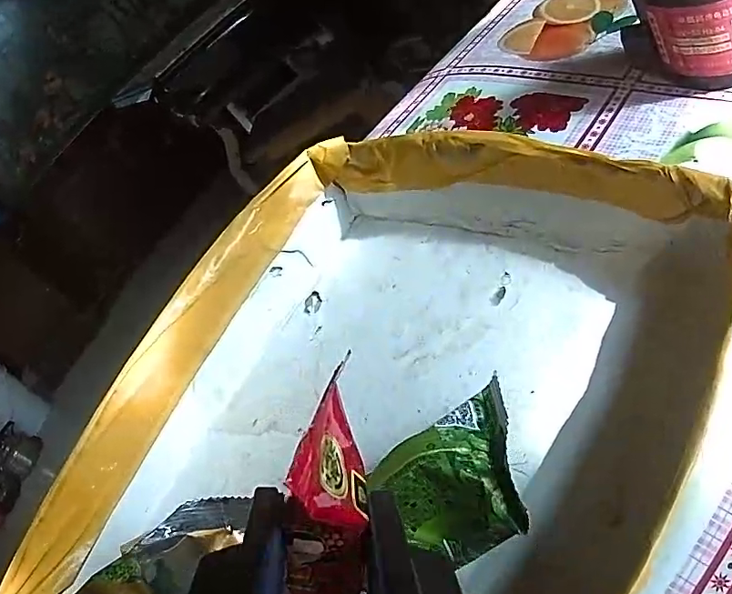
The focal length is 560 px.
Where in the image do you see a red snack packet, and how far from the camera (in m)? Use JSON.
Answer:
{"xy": [327, 470], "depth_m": 0.113}

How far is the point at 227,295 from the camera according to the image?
22.7 centimetres

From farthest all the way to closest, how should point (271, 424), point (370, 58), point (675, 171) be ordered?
point (370, 58)
point (271, 424)
point (675, 171)

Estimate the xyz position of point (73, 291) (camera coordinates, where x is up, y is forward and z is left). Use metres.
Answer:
(0.055, 2.504, 1.436)

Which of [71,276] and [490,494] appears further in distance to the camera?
[71,276]

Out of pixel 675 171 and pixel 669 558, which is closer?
pixel 669 558

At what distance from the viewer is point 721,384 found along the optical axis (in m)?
0.096

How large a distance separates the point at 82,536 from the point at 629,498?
0.203 m

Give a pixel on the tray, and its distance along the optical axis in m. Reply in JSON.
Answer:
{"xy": [167, 325], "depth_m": 0.213}

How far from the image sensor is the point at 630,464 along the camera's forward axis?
131 millimetres

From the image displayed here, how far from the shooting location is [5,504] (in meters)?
1.958

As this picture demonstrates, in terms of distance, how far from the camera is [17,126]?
229.1cm

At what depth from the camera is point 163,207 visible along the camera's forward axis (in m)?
2.715

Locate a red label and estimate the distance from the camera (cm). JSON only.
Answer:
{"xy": [696, 17], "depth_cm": 18.0}

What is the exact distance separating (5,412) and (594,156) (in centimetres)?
271.3

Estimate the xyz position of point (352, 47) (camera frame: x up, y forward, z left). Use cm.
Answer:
(73.6, 153.7, 2.8)

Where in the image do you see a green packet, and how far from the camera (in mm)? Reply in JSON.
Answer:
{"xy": [448, 479], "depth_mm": 127}

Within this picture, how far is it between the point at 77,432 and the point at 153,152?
1.434 meters

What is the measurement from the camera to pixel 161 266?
2.482 meters

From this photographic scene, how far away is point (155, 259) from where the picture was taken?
8.520 feet

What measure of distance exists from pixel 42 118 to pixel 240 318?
2.781 meters
